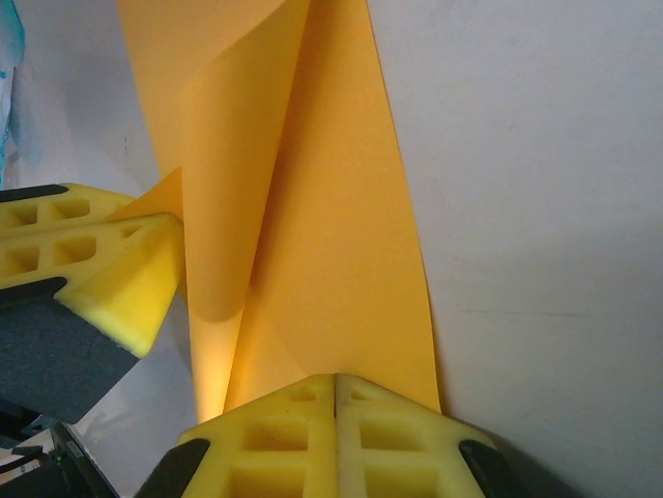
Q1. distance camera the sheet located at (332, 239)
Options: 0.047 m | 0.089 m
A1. 0.089 m

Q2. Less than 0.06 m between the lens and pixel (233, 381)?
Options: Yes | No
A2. No

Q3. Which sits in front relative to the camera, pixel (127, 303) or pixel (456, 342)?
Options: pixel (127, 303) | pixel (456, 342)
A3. pixel (456, 342)

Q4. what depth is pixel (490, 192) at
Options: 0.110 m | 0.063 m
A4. 0.063 m

